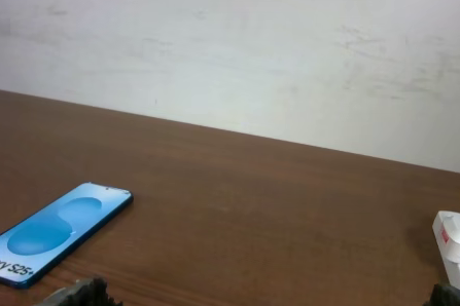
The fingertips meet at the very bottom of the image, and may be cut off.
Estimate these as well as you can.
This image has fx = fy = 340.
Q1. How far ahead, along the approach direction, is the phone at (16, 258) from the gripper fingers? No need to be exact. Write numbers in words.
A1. One hundred seventy-two millimetres.

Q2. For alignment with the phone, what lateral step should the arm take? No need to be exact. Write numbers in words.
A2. Left: two hundred thirty-five millimetres.

